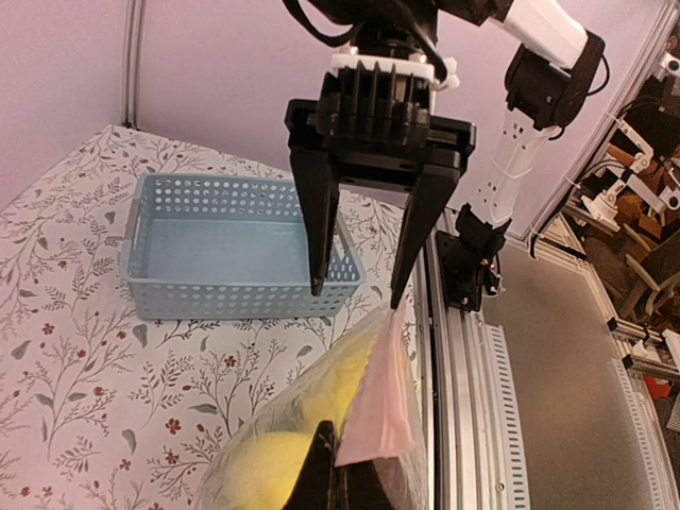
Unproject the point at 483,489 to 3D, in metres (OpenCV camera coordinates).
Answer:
(0.182, 0.296, 0.356)

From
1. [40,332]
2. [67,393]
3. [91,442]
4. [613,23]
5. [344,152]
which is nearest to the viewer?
[344,152]

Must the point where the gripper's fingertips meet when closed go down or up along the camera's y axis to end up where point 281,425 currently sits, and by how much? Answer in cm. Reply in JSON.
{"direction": "down", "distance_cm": 5.5}

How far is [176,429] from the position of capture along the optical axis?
0.32m

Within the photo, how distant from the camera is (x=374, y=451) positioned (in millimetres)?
72

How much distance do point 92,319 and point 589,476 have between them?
739 mm

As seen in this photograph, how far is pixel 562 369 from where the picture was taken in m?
0.55

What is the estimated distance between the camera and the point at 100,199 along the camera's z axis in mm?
515

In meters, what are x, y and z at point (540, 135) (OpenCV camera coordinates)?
(0.254, -0.143, 0.390)

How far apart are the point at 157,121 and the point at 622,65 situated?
41.19 inches

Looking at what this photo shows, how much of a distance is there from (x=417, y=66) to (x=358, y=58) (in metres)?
0.02

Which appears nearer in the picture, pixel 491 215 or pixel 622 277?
pixel 491 215

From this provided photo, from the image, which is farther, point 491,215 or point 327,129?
point 491,215

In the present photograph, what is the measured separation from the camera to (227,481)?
161 mm

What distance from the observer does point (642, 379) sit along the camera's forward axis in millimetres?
586

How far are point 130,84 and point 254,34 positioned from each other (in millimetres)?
317

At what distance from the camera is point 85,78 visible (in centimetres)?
53.3

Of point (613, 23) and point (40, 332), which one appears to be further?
point (613, 23)

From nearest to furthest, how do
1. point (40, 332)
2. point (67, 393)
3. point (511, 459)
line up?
point (67, 393)
point (40, 332)
point (511, 459)

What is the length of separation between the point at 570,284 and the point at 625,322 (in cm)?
18.4

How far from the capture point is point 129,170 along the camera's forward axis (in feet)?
1.93

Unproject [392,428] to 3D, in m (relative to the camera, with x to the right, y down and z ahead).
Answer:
(0.013, 0.041, 0.076)

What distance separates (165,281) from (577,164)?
0.83 m

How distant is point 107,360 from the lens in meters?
0.34

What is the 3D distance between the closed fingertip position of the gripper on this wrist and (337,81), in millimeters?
106

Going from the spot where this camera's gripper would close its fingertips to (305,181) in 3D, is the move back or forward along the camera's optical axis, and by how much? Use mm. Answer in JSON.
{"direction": "forward", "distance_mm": 88}

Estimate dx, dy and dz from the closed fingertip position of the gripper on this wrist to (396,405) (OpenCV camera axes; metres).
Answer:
(0.015, -0.014, -0.008)
